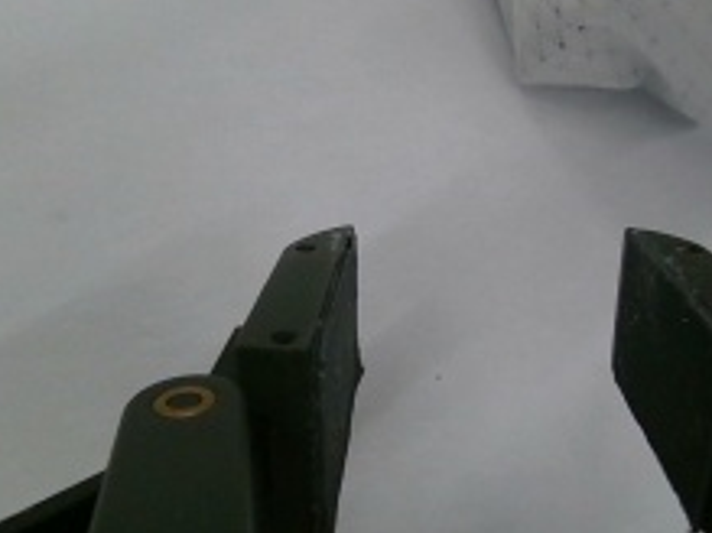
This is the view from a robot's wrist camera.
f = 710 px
The distance from the camera to the spot at (580, 424) is 5.6 inches.
Seen from the camera, the spot at (92, 463) lies at a depth of 5.0 inches.
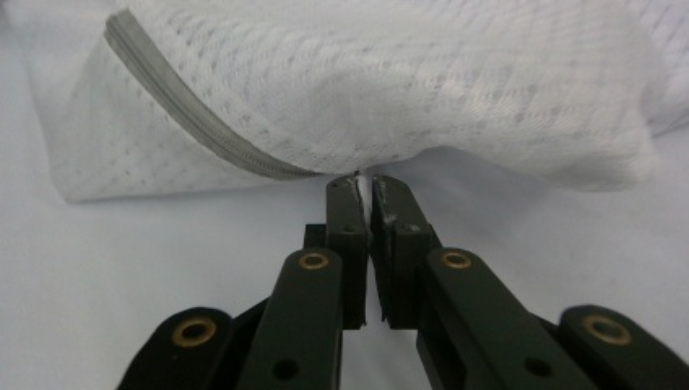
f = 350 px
The distance from the camera to the spot at (543, 270) is 4.3 inches.
Seen from the camera, the spot at (587, 231) lies at a depth of 4.4 inches.
